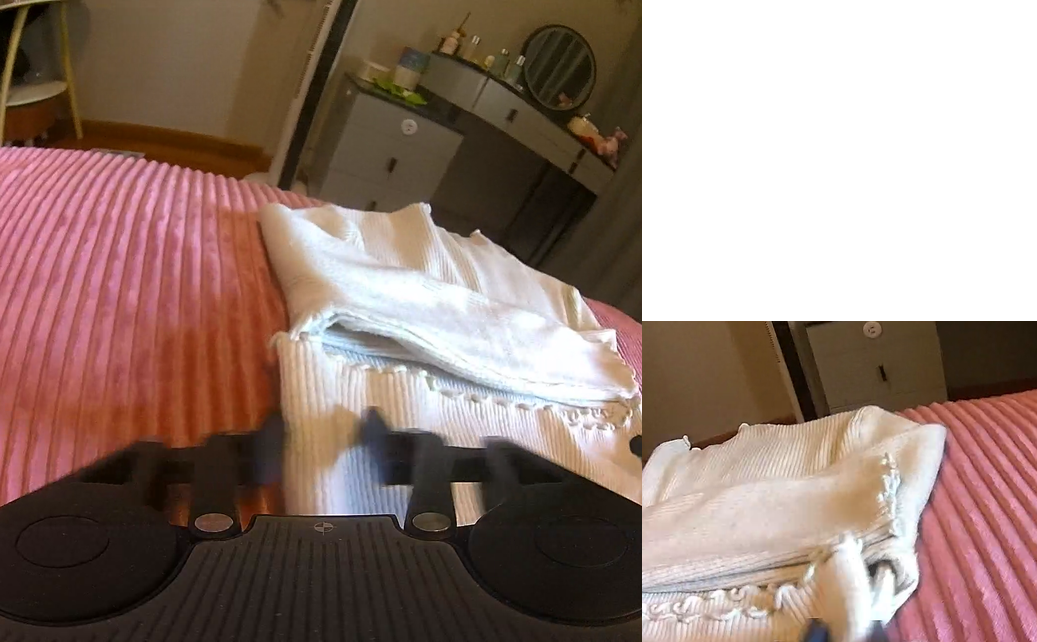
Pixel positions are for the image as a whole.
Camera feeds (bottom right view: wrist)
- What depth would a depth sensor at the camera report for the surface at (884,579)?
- 18.4 cm.
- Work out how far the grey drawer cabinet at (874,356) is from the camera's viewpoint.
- 124.1 cm.
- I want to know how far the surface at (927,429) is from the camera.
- 27.5 cm.
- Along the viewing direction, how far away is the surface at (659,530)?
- 27.6 cm.
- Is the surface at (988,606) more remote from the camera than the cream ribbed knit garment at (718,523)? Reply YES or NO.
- NO.
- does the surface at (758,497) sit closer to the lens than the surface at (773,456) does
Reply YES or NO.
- YES.
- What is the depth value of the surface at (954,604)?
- 16.6 cm.
